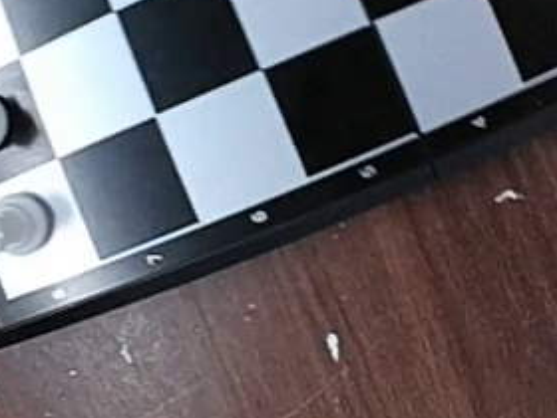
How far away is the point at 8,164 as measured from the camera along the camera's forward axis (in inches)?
7.31

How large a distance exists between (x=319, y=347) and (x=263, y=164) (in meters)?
0.061

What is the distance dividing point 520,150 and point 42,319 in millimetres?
150

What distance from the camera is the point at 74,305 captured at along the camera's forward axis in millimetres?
190

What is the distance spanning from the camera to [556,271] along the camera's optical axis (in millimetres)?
197

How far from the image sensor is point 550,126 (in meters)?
0.176

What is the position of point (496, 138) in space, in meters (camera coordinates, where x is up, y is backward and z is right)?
(0.018, -0.177, 0.059)

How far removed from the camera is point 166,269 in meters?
0.187

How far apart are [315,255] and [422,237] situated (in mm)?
32

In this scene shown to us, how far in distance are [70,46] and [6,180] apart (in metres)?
0.043

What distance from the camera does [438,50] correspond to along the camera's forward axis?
17.4cm

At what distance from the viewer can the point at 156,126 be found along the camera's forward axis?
0.596ft

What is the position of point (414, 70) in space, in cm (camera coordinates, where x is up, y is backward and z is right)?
(3.6, -17.6, 3.7)

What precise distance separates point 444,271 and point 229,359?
0.070m

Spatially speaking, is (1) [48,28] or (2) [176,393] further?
(2) [176,393]

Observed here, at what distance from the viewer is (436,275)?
199 mm

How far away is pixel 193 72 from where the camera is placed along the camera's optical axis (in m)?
0.179

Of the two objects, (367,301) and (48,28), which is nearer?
(48,28)

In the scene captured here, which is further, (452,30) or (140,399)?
(140,399)

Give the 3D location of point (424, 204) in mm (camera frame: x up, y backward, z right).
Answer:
(1, -197, 43)

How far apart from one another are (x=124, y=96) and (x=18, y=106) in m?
0.032
